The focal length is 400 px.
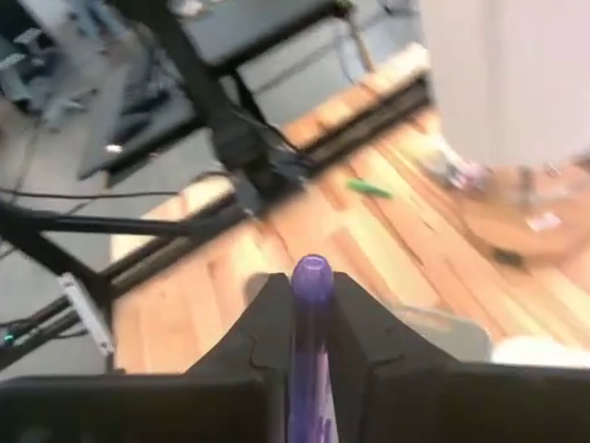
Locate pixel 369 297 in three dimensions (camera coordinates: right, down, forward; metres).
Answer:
(0.016, 0.017, 0.089)

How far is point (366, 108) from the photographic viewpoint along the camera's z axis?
747 mm

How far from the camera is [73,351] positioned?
1820mm

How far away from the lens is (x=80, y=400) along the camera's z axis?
0.109 ft

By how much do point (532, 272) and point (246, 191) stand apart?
0.45m

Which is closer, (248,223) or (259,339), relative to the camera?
(259,339)

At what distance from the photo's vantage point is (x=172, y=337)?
23.88 inches

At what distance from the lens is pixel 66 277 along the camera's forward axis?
0.64 metres

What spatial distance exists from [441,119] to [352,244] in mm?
242

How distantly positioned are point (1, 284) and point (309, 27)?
2766 millimetres

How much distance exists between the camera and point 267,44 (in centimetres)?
85.0

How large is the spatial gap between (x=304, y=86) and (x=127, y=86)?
168.7 centimetres

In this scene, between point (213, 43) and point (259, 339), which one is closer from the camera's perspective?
point (259, 339)

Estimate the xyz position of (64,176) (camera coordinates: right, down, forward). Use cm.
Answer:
(-198.5, -38.8, 326.6)

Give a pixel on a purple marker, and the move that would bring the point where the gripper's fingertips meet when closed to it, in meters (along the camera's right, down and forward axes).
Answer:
(311,282), offset (0.002, -0.005, -0.016)

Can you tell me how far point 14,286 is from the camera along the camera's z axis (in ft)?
8.07

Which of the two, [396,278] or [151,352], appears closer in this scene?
[396,278]

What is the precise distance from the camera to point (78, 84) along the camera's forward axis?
14.787 ft
